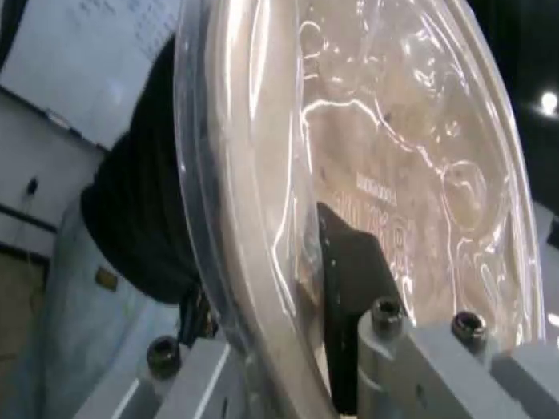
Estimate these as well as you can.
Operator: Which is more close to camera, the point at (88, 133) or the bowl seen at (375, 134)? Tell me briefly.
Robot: Should be the bowl seen at (375, 134).
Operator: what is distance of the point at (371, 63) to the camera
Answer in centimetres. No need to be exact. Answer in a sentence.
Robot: That's 20 centimetres.
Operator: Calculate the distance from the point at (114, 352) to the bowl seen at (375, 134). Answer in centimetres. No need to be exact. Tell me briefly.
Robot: roughly 79 centimetres
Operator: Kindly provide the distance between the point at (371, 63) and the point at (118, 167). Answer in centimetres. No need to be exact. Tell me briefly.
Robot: Around 80 centimetres, point to point.
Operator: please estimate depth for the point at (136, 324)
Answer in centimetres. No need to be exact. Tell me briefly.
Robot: Close to 83 centimetres.
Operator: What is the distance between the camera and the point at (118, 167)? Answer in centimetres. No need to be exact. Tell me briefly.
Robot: About 88 centimetres.
